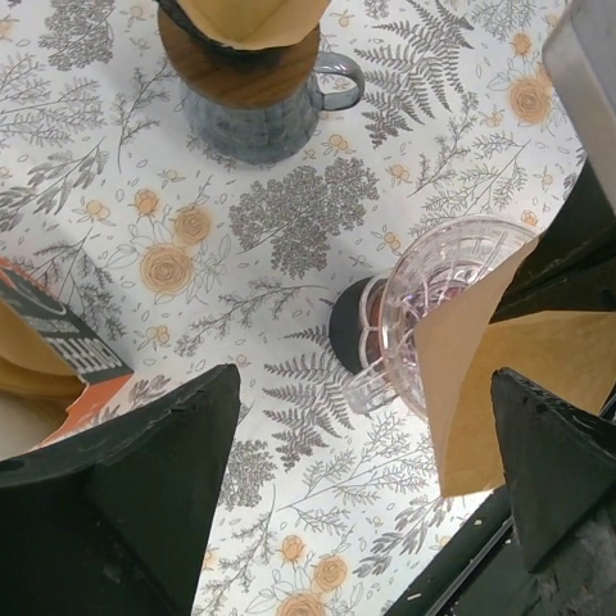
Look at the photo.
(1) How far are the fingers' ends from the grey mug? (Unit: centimetres)
Solution: 28.4
(2) Could you work out how far sideways the hand needs to shift to line up with the box seen at (17, 407)? (Unit: centimetres) Count right as positive.
Solution: -21.4
(3) How far must the jaws travel forward to reach the level of the box seen at (17, 407)? (Unit: centimetres)
Solution: 6.9
